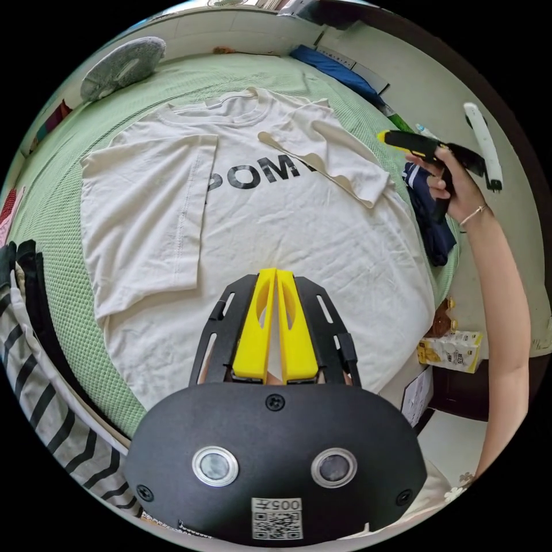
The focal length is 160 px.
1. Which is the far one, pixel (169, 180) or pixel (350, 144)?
pixel (350, 144)
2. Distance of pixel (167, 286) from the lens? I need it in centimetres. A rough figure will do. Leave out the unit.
15
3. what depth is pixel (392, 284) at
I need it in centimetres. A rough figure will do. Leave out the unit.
25
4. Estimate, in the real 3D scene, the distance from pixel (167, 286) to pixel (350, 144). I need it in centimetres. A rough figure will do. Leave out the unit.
45
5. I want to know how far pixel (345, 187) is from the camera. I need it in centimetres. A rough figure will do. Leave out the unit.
23
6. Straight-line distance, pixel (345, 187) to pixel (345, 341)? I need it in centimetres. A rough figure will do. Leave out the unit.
25
